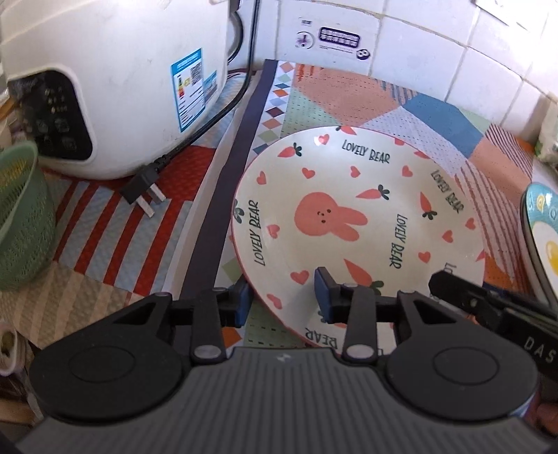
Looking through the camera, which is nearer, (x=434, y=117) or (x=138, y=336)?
(x=138, y=336)

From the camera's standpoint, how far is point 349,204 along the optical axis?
8.37 inches

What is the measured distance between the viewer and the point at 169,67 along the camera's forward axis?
16.2 cm

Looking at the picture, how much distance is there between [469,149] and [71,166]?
0.480 meters

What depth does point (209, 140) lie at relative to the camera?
260 millimetres

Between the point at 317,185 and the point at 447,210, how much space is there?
0.400 feet

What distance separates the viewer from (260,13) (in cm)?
30.2

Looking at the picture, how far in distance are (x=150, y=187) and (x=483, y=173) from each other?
1.278ft

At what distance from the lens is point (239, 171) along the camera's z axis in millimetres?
233

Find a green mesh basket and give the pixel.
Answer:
[21, 217]

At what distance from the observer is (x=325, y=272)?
13.6cm

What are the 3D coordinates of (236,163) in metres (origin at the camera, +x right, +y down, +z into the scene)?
(-0.043, -0.049, 0.240)

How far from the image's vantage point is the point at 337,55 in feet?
1.133

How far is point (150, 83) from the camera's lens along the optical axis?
0.512 feet

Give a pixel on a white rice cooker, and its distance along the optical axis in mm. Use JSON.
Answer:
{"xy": [105, 80], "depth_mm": 128}

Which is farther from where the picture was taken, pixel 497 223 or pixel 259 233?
pixel 497 223

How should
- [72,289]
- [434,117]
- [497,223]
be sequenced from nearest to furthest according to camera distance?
[72,289], [497,223], [434,117]

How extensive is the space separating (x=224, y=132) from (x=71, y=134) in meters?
0.160

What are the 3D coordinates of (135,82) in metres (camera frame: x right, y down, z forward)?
(-0.104, -0.094, 0.145)
